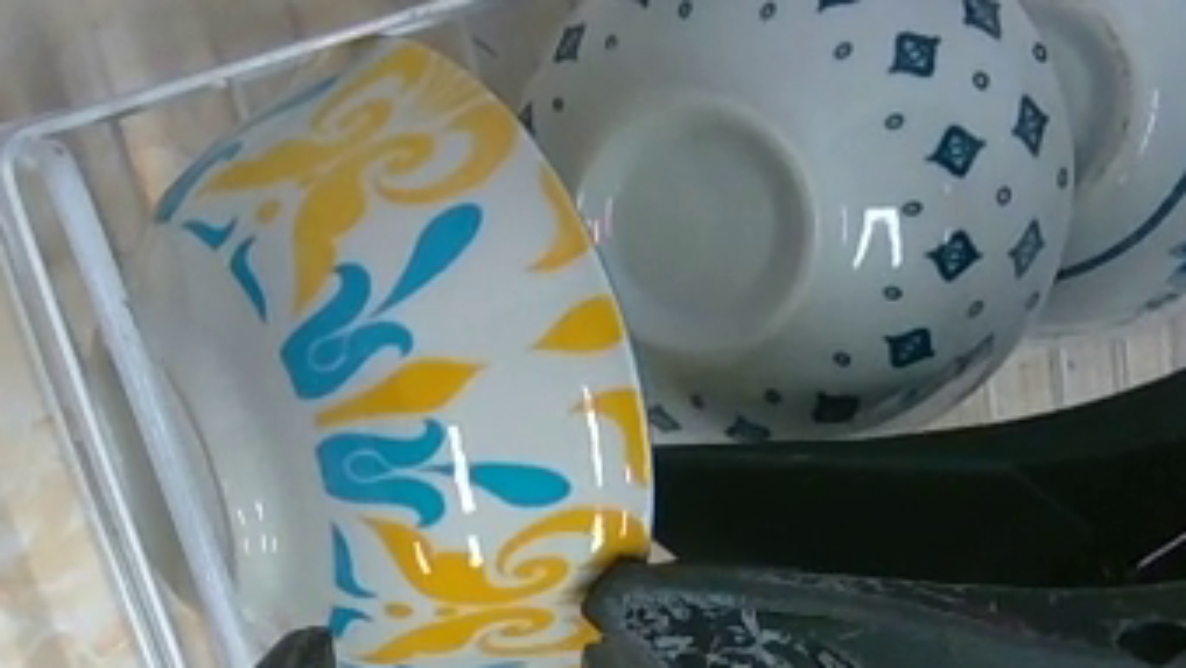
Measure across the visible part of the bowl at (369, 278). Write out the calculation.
Actual span ≈ 6.9 cm
Opposite edges: (185, 459), (614, 308)
Span in pixels = √((614 - 185)² + (459 - 308)²) = 455 px
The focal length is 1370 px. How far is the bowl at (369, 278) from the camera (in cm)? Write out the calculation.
Depth = focal length × actual span / span in pixels = 1370 × 6.9 / 455 = 20.8 cm
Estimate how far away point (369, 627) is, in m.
0.214
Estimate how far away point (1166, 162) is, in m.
0.264
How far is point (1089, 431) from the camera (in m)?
0.227
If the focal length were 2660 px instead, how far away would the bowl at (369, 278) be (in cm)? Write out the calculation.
Depth = focal length × actual span / span in pixels = 2660 × 6.9 / 455 = 40.3 cm
